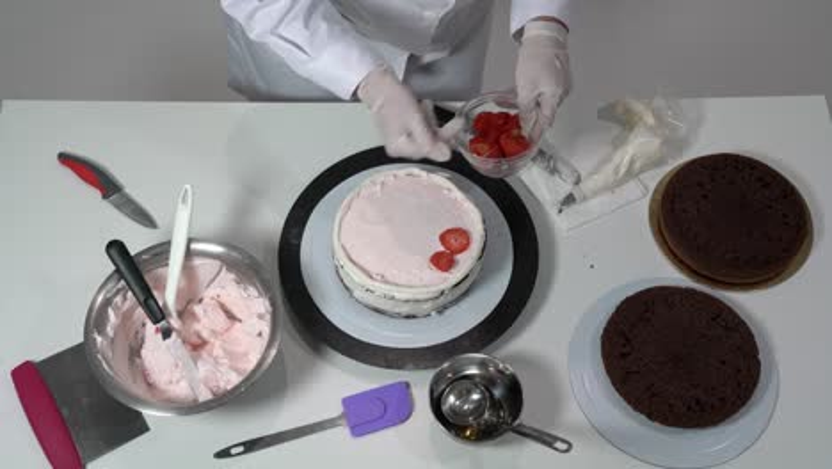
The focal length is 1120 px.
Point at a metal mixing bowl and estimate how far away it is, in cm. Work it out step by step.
Location: (120, 365)
Opposite edges: (93, 373), (265, 276)
Span in the image = √((265 − 93)² + (373 − 276)²) = 197 px
True span ≈ 24.5 cm
Depth = focal length × true span / span in the image = 1120 × 24.5 / 197 = 139.3 cm
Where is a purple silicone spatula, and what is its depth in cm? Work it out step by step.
Location: (352, 418)
Opposite edges: (214, 457), (411, 398)
Span in the image = √((411 − 214)² + (457 − 398)²) = 206 px
True span ≈ 26.3 cm
Depth = focal length × true span / span in the image = 1120 × 26.3 / 206 = 143.0 cm
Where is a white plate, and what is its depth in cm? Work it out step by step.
Location: (400, 327)
Opposite edges: (303, 274), (509, 278)
Span in the image = √((509 − 303)² + (278 − 274)²) = 206 px
True span ≈ 27.6 cm
Depth = focal length × true span / span in the image = 1120 × 27.6 / 206 = 150.1 cm
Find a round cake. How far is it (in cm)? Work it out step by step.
Location: (680, 356)
Opposite edges: (607, 324), (752, 391)
Span in the image = √((752 − 607)² + (391 − 324)²) = 160 px
True span ≈ 20.6 cm
Depth = focal length × true span / span in the image = 1120 × 20.6 / 160 = 144.2 cm
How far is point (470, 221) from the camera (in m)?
1.473
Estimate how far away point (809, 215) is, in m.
1.566
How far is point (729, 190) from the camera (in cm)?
155.0
